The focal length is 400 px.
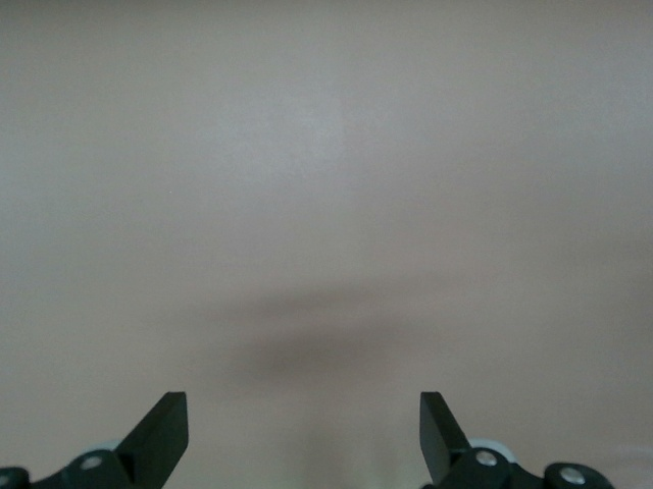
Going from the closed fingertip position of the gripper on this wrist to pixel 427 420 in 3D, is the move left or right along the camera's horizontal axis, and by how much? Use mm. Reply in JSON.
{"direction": "right", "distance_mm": 47}

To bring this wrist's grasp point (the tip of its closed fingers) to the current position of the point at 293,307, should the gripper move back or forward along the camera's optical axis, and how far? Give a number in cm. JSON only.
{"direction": "forward", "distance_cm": 45.6}

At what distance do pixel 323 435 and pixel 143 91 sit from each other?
60.3cm

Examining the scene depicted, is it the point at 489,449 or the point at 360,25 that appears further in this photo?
the point at 360,25

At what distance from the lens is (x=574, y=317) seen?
2.101 ft

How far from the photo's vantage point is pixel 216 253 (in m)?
0.60

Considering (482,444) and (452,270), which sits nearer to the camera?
(452,270)

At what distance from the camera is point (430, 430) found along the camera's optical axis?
139mm

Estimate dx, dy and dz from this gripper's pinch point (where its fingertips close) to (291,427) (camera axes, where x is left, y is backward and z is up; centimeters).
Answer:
(5.3, -48.2, -23.1)

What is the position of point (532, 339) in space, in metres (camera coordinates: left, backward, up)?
(-0.331, -0.643, -0.149)

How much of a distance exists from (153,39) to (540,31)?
0.56 meters

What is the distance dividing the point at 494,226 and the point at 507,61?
0.809ft

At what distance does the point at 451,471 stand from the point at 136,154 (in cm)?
60.6

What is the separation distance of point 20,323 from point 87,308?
0.10 m

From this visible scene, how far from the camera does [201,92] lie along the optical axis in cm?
57.2

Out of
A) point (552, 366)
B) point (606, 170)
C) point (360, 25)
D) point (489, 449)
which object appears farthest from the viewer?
point (552, 366)

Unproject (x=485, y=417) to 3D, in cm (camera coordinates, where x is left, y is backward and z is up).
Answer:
(-26.0, -65.7, -28.2)

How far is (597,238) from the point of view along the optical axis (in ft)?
2.05

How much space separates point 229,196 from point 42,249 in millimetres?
295

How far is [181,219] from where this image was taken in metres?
0.60

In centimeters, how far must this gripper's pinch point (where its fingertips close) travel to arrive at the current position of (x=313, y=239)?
45.0

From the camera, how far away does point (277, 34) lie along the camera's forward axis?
56.6cm

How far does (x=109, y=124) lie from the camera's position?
0.57m

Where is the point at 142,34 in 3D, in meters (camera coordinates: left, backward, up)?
(0.267, -0.558, 0.307)

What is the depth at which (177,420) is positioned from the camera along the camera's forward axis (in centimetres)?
14.2

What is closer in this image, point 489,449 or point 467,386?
point 489,449

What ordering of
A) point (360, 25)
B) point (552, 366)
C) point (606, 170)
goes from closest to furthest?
point (360, 25)
point (606, 170)
point (552, 366)
